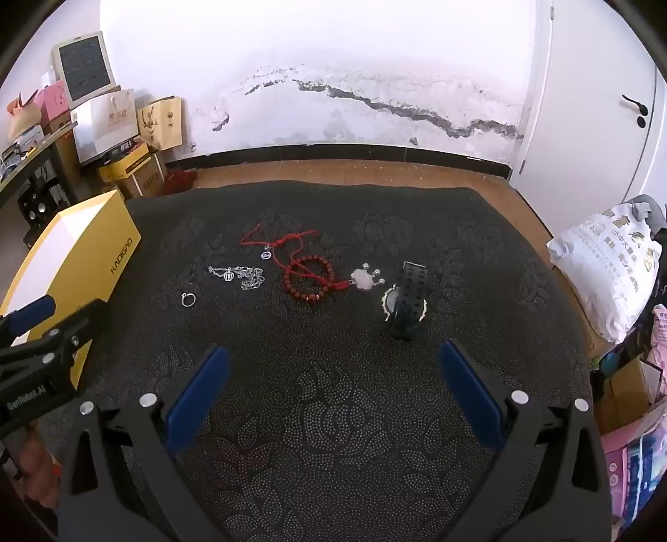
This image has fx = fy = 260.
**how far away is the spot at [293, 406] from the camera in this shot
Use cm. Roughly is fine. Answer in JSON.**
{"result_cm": 20}

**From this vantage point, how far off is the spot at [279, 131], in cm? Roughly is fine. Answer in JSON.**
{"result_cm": 137}

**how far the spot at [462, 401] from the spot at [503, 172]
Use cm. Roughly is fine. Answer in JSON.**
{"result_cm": 194}

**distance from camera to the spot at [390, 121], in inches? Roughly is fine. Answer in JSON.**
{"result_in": 52}

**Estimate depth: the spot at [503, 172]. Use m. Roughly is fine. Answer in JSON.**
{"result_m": 1.43}

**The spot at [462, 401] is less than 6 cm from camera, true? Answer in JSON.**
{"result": false}

